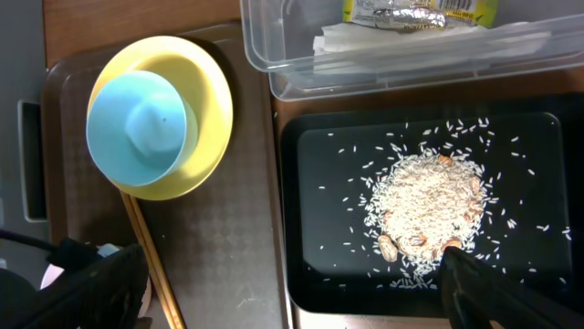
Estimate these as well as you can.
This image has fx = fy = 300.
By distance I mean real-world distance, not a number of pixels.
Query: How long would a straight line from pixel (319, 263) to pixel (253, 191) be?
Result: Around 4.1 inches, point to point.
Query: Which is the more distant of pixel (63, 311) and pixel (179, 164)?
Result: It's pixel (179, 164).
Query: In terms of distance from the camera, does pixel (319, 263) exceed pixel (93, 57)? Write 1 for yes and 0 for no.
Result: 0
